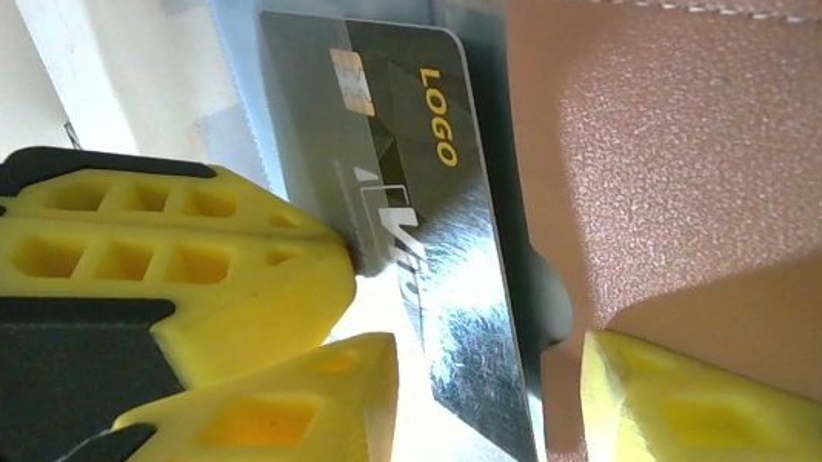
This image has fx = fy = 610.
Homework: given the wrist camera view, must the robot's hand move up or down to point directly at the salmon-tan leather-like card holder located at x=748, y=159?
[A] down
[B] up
B
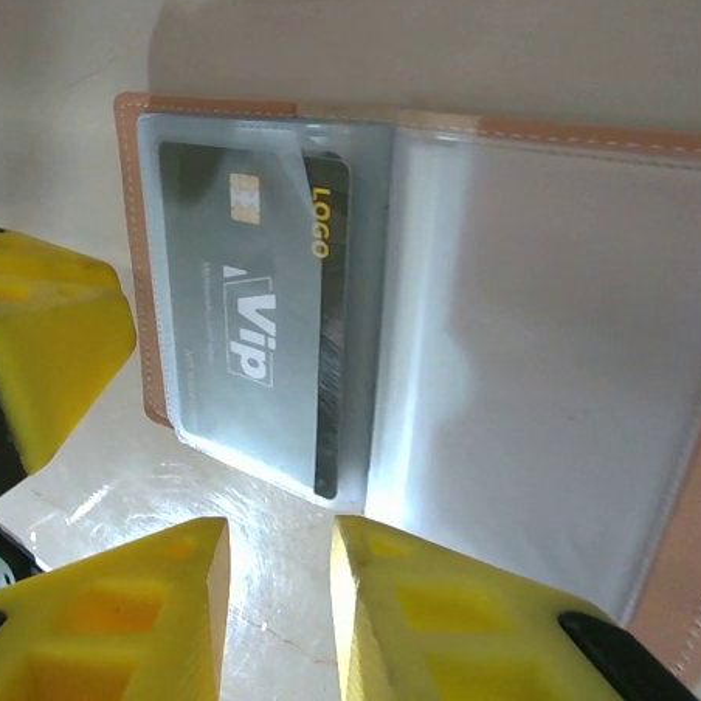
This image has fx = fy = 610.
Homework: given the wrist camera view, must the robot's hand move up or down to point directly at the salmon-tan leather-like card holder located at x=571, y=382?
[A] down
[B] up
B
